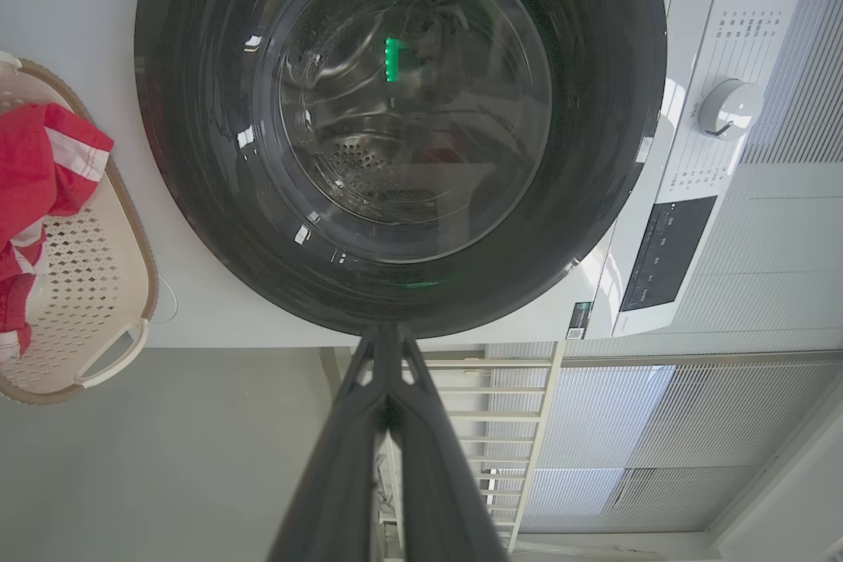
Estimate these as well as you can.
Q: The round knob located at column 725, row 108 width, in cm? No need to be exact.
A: about 5 centimetres
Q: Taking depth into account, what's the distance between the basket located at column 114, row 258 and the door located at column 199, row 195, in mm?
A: about 182 millimetres
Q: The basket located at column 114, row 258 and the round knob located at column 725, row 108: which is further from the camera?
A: the basket
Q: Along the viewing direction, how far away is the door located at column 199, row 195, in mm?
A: about 399 millimetres
